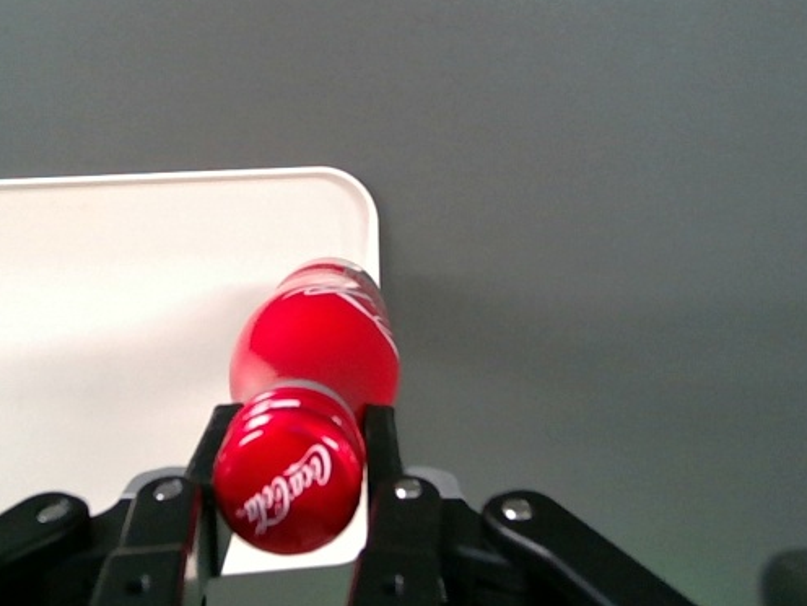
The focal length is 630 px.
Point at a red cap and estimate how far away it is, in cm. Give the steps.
Pixel: (288, 466)
Edges: (259, 548), (323, 393)
Span in the image = sqrt((323 - 259)^2 + (548 - 393)^2) = 168 px
Real span ≈ 3.2 cm
Distance from the camera = focal length * real span / span in the image = 630 * 3.2 / 168 = 12.0 cm
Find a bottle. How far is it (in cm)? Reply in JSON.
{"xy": [314, 360], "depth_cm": 16.6}
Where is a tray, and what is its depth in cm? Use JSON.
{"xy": [18, 338], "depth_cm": 39.7}
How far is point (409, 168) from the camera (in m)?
0.394
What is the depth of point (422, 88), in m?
0.386
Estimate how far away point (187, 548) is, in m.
0.101
